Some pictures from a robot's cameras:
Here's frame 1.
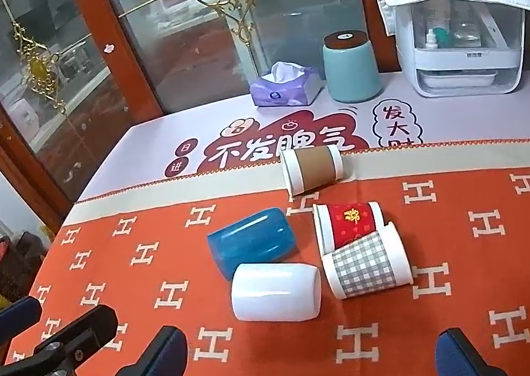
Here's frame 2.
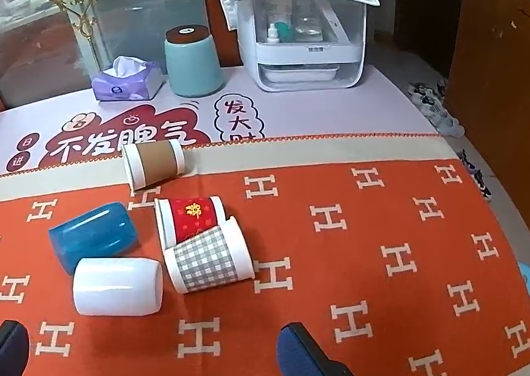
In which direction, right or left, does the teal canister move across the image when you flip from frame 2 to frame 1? right
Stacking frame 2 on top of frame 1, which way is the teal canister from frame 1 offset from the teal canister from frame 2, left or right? right
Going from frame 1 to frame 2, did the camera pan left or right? right
